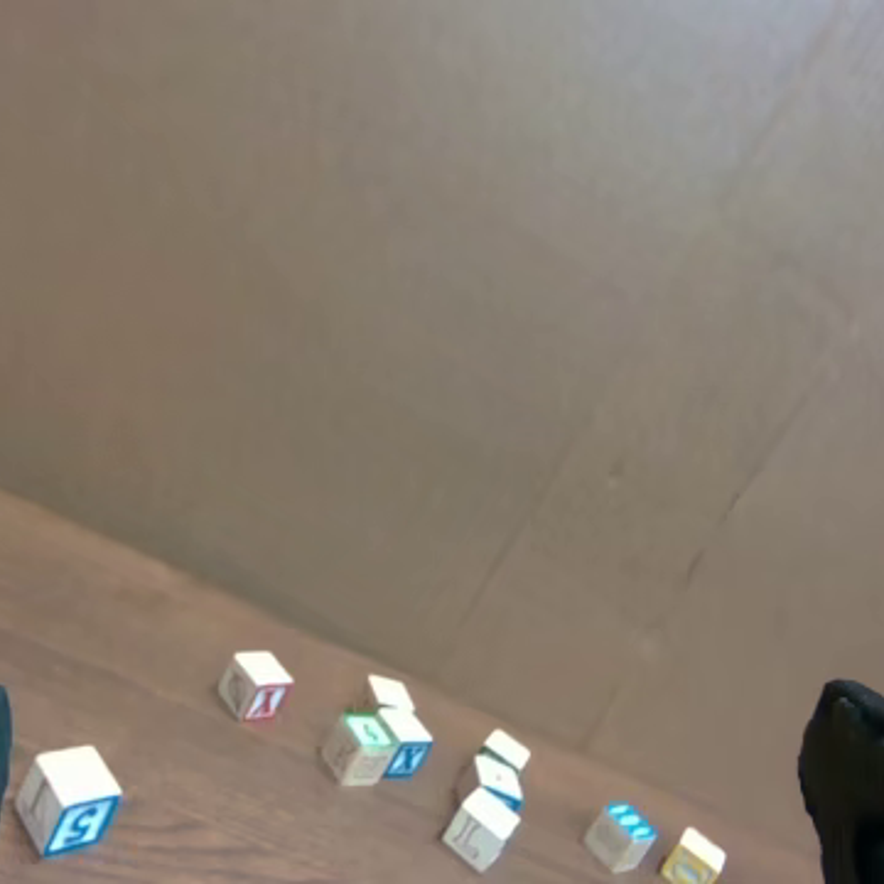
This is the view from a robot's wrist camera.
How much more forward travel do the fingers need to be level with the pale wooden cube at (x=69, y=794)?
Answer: 169 millimeters
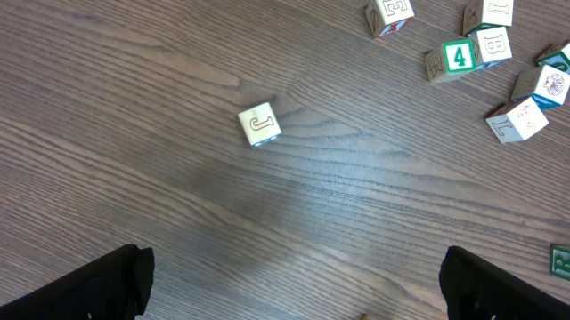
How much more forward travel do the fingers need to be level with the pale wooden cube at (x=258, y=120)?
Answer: 174 millimeters
